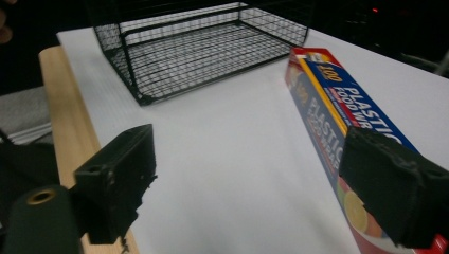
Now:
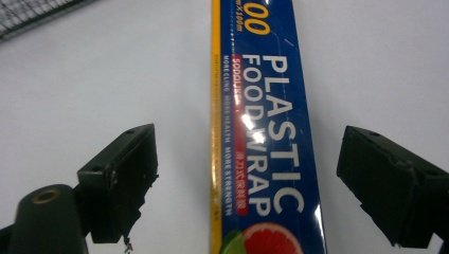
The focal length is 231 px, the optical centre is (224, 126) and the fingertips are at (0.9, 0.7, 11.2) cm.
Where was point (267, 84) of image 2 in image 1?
[352, 97]
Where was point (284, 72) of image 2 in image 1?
[358, 94]
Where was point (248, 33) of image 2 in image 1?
[331, 80]
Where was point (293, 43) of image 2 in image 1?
[356, 84]
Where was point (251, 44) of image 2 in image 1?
[336, 84]
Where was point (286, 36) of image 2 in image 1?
[350, 81]
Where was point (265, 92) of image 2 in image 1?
[353, 100]
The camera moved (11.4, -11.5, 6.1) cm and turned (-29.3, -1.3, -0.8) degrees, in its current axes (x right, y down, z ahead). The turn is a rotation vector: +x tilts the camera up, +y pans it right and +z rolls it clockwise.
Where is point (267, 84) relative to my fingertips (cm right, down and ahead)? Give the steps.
Same point in image 1: (352, 97)
Lens distortion: small
With the camera's turn undone = (352, 97) rotated by (29.3, 1.3, 0.8) degrees = (391, -44)
Parallax in y = -44 − 84 = -128 px
Pixels from centre = -44 − 126 = -170 px
Depth = (focal length × move down − pixels from centre × move ahead) ÷ parallax = (231 × (-11.5) − (-170) × 6.1) ÷ (-128) = (-2656.5 − (-1037)) ÷ (-128) = -1619.5 ÷ (-128) = 12.7 cm
Right of the camera = (x − centre x) × depth ÷ focal length = (267 − 224) × 12.7 ÷ 231 = 2.4 cm
Down from the camera = (y − centre y) × depth ÷ focal length = (84 − 126) × 12.7 ÷ 231 = -2.3 cm
Offset = (right, down, depth) − fingertips = (2.4, -2.3, 12.7) − (0.9, 0.7, 11.2) = (1.5, -3.0, 1.5) cm
Is that point where the fingertips would close? no
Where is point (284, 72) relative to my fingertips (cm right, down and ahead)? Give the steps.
Same point in image 1: (358, 94)
Lens distortion: small
With the camera's turn undone = (358, 94) rotated by (29.3, 1.3, 0.8) degrees = (400, -48)
Parallax in y = -48 − 72 = -120 px
Pixels from centre = -48 − 126 = -174 px
Depth = (focal length × move down − pixels from centre × move ahead) ÷ parallax = (231 × (-11.5) − (-174) × 6.1) ÷ (-120) = (-2656.5 − (-1061.4)) ÷ (-120) = -1595.1 ÷ (-120) = 13.3 cm
Right of the camera = (x − centre x) × depth ÷ focal length = (284 − 224) × 13.3 ÷ 231 = 3.5 cm
Down from the camera = (y − centre y) × depth ÷ focal length = (72 − 126) × 13.3 ÷ 231 = -3.1 cm
Offset = (right, down, depth) − fingertips = (3.5, -3.1, 13.3) − (0.9, 0.7, 11.2) = (2.6, -3.8, 2.1) cm
Is that point where the fingertips would close? no
